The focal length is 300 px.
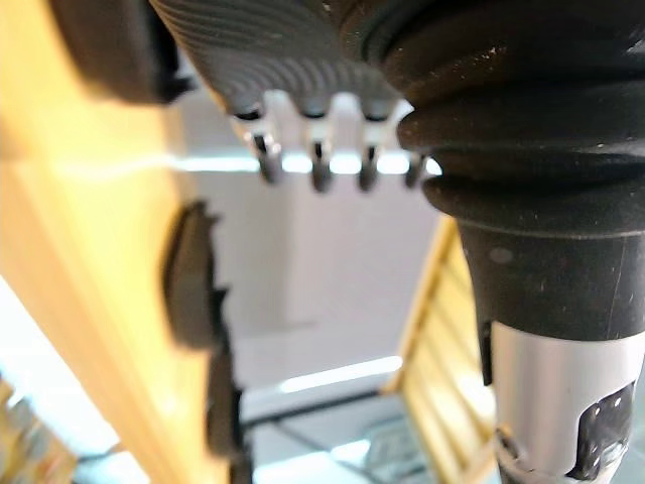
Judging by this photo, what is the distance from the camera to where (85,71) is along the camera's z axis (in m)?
0.192

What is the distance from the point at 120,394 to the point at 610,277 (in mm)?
348

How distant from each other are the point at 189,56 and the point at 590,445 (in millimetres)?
133

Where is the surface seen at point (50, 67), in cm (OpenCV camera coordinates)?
(-15.1, -9.8, 16.1)

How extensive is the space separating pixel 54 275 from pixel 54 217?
0.044 meters

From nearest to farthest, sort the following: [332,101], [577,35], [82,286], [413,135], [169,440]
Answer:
[577,35], [413,135], [332,101], [82,286], [169,440]

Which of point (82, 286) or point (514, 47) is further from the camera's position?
point (82, 286)

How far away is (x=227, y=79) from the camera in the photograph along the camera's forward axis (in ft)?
0.247

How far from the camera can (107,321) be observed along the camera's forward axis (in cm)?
22.4

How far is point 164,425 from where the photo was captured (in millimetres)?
325

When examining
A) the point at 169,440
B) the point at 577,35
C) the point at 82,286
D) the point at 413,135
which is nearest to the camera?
the point at 577,35

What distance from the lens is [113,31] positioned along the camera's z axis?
7.12 inches

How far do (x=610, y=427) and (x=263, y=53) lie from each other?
0.119 m

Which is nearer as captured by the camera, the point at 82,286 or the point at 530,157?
the point at 530,157

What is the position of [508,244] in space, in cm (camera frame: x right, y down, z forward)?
(3.8, -0.1, 6.7)

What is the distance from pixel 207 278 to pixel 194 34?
1.014 feet

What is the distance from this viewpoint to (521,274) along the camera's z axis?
0.068 m

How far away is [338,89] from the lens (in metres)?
0.078

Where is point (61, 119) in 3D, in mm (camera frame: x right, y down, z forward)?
(-153, -74, 171)

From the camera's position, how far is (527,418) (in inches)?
3.18

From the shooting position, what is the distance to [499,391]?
8.6 cm

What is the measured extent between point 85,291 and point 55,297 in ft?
0.066

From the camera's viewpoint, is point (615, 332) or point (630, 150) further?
point (615, 332)
